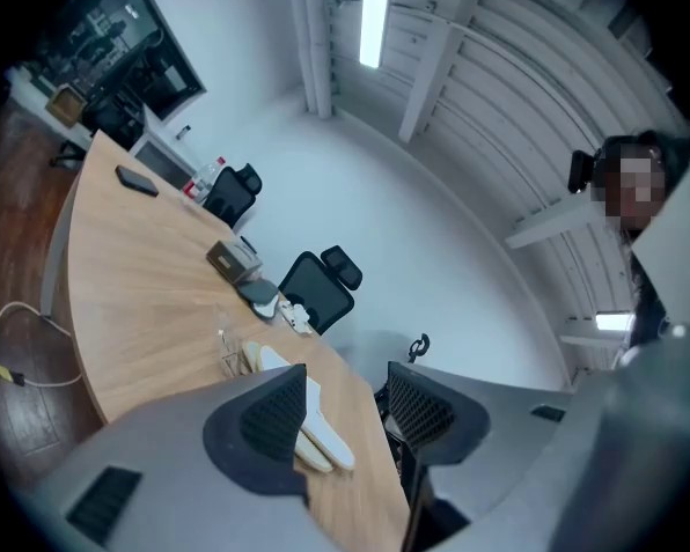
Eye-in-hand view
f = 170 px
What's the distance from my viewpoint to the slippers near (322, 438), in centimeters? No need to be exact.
22 cm.
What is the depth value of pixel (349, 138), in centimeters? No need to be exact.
190 cm.
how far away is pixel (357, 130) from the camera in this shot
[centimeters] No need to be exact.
193 cm.
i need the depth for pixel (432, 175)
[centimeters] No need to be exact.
172 cm.
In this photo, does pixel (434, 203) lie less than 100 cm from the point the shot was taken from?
No.
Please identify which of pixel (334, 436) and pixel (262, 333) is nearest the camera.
Pixel (334, 436).
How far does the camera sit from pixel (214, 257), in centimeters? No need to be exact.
44 cm.
